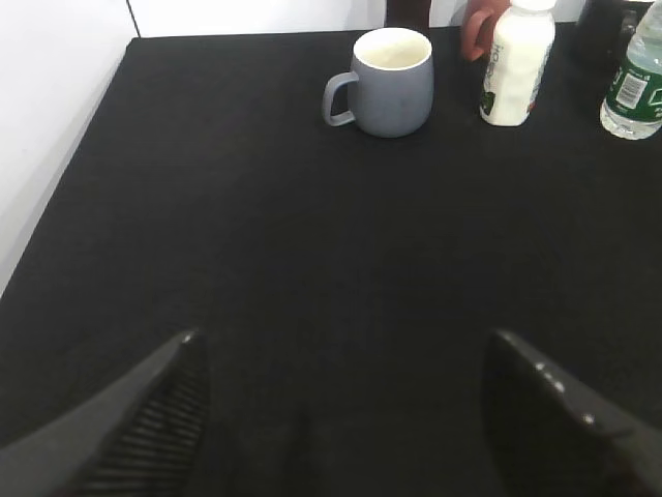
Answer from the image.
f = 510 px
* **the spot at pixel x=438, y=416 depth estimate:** 34.1 centimetres
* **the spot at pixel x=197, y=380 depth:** 11.2 centimetres
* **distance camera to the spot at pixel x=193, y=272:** 42.6 centimetres
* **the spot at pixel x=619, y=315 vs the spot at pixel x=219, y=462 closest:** The spot at pixel x=219, y=462
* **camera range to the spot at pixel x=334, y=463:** 32.3 centimetres
